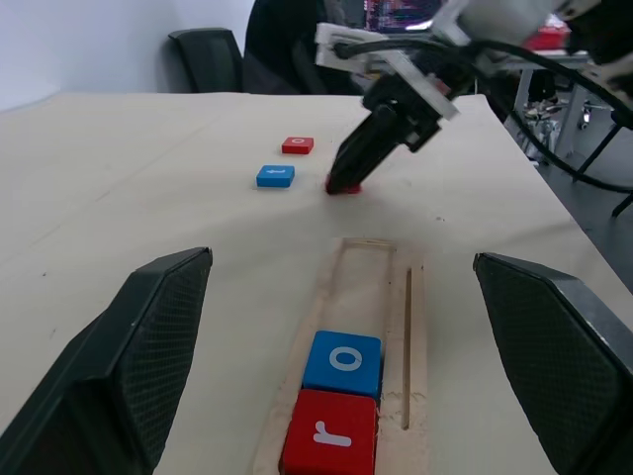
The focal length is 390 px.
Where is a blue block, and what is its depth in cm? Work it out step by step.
Pixel: (343, 360)
Edge pixels: (309, 358), (380, 368)
Size in pixels = √((380 - 309)² + (368 - 358)²) = 72 px
Actual size ≈ 2.9 cm
Depth = focal length · actual size / size in pixels = 390 · 2.9 / 72 = 15.7 cm
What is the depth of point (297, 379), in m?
0.155
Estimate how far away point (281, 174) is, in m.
0.341
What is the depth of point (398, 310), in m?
0.190
